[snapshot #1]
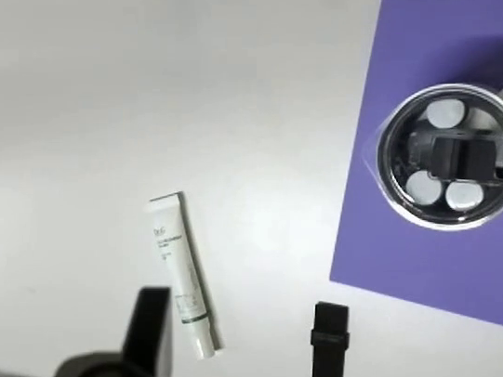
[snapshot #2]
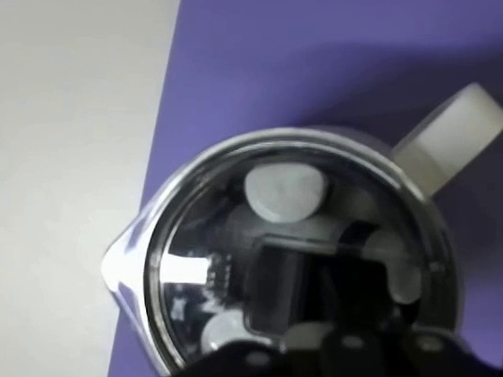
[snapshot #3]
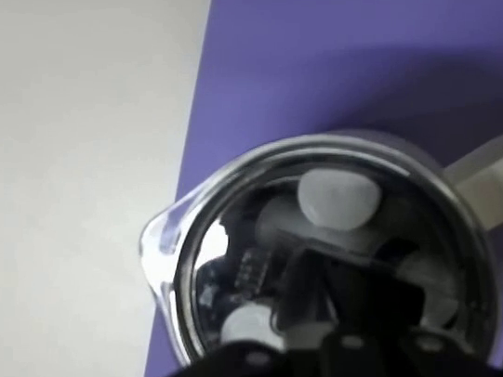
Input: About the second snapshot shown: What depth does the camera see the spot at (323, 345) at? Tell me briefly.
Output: Maybe 126 mm.
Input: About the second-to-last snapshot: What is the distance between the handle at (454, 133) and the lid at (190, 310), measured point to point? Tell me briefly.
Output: Estimated: 85 mm.
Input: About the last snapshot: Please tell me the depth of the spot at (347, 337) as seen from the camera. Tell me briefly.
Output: 127 mm.
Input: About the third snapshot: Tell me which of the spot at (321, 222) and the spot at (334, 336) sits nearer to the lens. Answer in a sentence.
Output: The spot at (334, 336) is closer.
